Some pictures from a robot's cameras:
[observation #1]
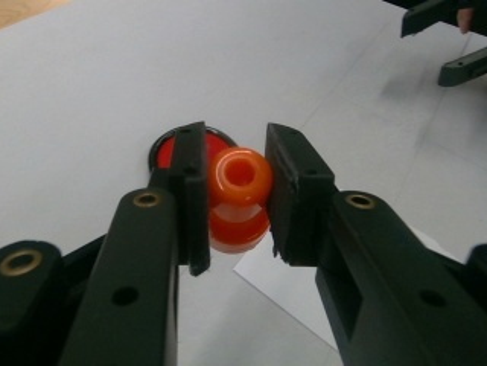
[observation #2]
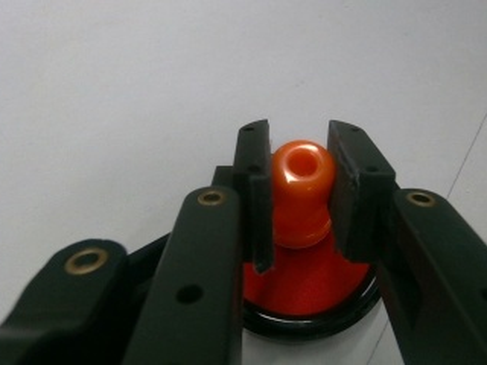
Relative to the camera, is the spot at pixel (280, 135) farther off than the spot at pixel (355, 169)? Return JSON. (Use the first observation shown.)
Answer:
{"estimate": false}
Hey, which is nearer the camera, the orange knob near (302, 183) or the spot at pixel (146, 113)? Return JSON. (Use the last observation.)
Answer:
{"estimate": "orange knob near (302, 183)"}
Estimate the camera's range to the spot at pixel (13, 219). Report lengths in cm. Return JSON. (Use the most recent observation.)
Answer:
{"estimate_cm": 13}
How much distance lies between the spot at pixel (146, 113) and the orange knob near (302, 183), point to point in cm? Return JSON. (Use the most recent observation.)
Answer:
{"estimate_cm": 10}
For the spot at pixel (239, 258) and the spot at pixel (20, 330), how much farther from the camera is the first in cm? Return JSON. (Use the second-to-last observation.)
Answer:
{"estimate_cm": 16}
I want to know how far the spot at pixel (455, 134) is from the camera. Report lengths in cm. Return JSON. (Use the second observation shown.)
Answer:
{"estimate_cm": 15}
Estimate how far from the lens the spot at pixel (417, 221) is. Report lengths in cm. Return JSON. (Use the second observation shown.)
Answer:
{"estimate_cm": 6}
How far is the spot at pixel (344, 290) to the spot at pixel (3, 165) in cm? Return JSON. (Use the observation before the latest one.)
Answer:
{"estimate_cm": 24}
